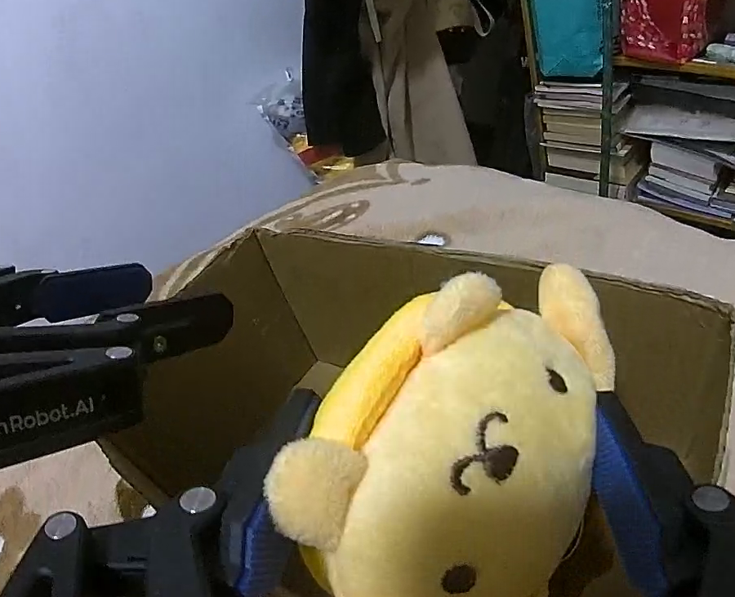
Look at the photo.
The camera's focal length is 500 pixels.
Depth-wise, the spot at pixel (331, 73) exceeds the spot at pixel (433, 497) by 97.3 centimeters.
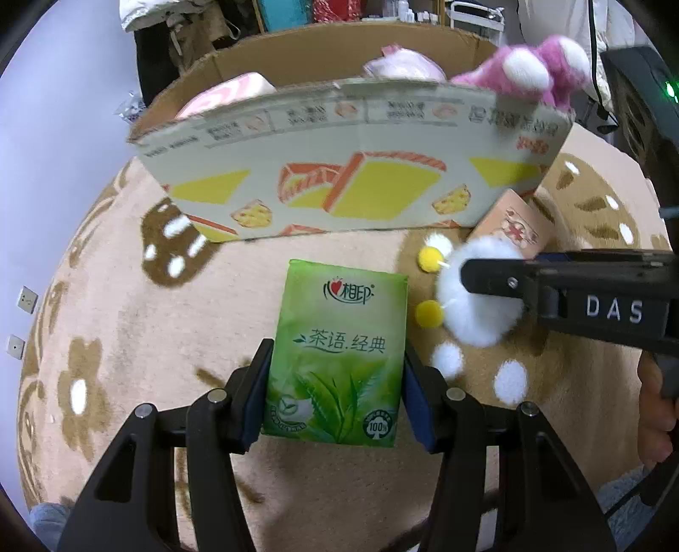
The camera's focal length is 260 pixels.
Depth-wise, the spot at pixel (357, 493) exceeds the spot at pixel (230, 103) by 2.4 centimeters.
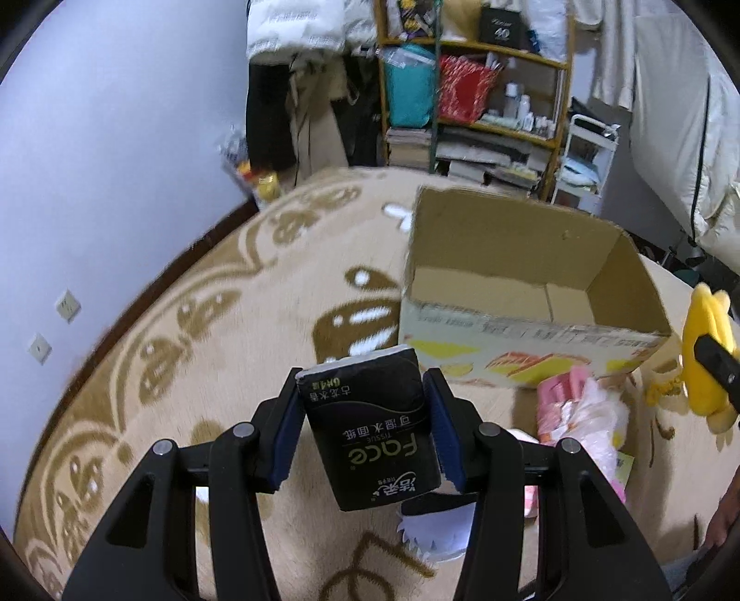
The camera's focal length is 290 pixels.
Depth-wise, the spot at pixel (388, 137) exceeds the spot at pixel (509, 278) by 66.3 centimeters.
